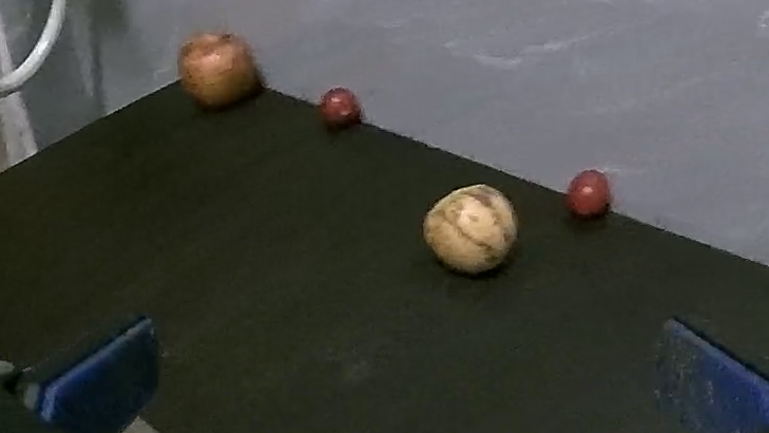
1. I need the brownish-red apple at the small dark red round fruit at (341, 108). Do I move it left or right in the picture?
Right
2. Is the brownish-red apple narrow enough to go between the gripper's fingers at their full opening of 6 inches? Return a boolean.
True
